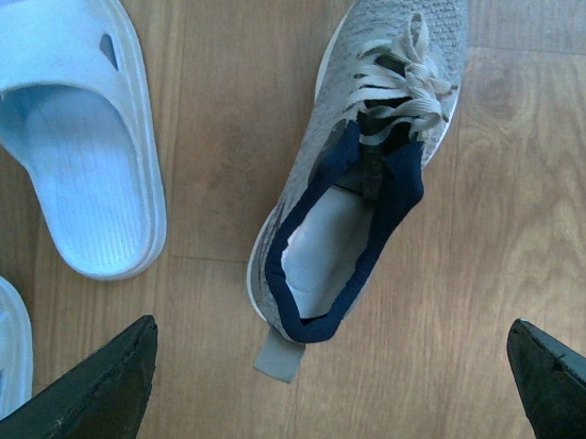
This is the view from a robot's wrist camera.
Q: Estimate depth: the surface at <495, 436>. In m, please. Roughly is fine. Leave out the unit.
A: 0.31
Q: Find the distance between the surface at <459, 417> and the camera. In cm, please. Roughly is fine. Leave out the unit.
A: 31
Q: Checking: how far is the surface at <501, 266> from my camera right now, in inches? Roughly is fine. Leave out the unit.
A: 12
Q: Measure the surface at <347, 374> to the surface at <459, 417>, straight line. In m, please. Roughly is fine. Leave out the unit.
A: 0.09
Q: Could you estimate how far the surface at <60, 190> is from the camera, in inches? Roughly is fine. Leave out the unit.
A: 12
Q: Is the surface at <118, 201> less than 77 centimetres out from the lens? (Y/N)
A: Y
